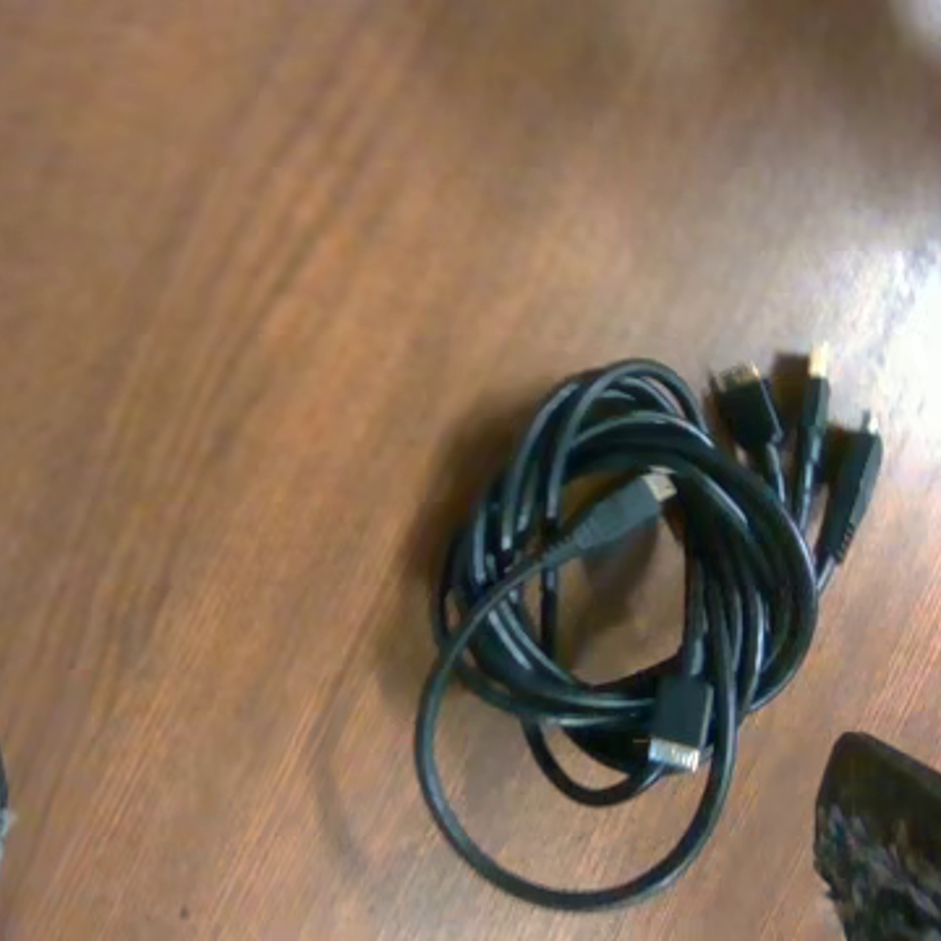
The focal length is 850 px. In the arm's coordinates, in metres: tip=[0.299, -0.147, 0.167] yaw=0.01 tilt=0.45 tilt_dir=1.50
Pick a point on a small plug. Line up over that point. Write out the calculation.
Small plug: at (863, 448)
Spot straight below the gripper: (402, 573)
Error right in the picture: about 0.145 m
Error up in the picture: about 0.043 m
Picture right, in the arm's axes = (cos(yaw), sin(yaw)) = (cos(0.01), sin(0.01)) = (1.000, 0.010)
Picture up, in the arm's axes = (-sin(yaw), cos(yaw)) = (-0.010, 1.000)
Move = error right * picture right + error up * picture up = 0.145 * (1.000, 0.010) + 0.043 * (-0.010, 1.000) = (0.145, 0.044) m
Goal = tip + move = (0.299, -0.147) + (0.145, 0.044) = (0.444, -0.103) m
Distance to move = sqrt(0.145^2 + 0.044^2) = 0.152 m
Lined up before moving (within 0.02 m)? 0.152 >= 0.02, so no
